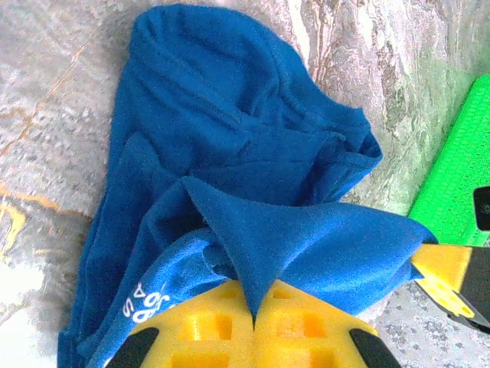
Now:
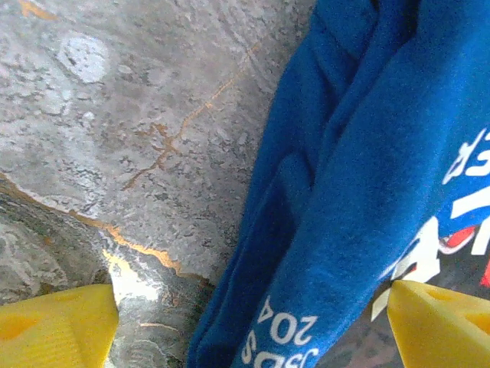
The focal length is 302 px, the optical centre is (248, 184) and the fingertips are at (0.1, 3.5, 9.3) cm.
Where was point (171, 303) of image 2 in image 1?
[57, 233]
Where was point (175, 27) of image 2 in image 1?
[15, 41]
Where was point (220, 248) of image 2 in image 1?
[87, 189]
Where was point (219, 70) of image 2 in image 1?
[56, 68]
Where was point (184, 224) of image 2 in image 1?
[54, 175]
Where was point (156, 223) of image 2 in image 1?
[32, 177]
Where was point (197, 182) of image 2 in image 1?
[58, 145]
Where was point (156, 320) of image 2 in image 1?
[48, 247]
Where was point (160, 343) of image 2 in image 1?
[55, 263]
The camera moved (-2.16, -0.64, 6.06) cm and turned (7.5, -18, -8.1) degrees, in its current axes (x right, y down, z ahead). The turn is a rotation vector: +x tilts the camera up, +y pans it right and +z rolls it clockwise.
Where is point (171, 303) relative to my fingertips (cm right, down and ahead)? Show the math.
In image 1: (57, 233)
Lens distortion: small
With the camera's turn undone = (57, 233) rotated by (-7.5, 18, 8.1) degrees = (161, 247)
Disparity in y = 247 - 303 = -56 px
Pixels from centre = 247 - 184 = 63 px
Depth = (focal length × move down - pixels from centre × move ahead) / disparity = (302 × (-0.64) - 63 × 6.06) / (-56) = (-193.28 - 381.78) / (-56) = -575.06 / (-56) = 10.3 cm
Right of the camera = (x - centre x) × depth / focal length = (171 - 248) × 10.3 / 302 = -2.6 cm
Down from the camera = (y - centre y) × depth / focal length = (303 - 184) × 10.3 / 302 = 4.1 cm
From the fingertips = (right, down, depth) - fingertips = (-2.6, 4.1, 10.3) - (0.1, 3.5, 9.3) = (-2.7, 0.6, 1.0) cm
Between the fingers? maybe
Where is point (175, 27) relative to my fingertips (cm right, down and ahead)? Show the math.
In image 1: (15, 41)
Lens distortion: small
With the camera's turn undone = (15, 41) rotated by (-7.5, 18, 8.1) degrees = (162, 85)
Disparity in y = 85 - 27 = 58 px
Pixels from centre = 85 - 184 = -99 px
Depth = (focal length × move down - pixels from centre × move ahead) / disparity = (302 × (-0.64) - (-99) × 6.06) / 58 = (-193.28 - (-599.94)) / 58 = 406.66 / 58 = 7.0 cm
Right of the camera = (x - centre x) × depth / focal length = (175 - 248) × 7.0 / 302 = -1.7 cm
Down from the camera = (y - centre y) × depth / focal length = (27 - 184) × 7.0 / 302 = -3.6 cm
From the fingertips = (right, down, depth) - fingertips = (-1.7, -3.6, 7.0) - (0.1, 3.5, 9.3) = (-1.8, -7.1, -2.3) cm
Between the fingers? no
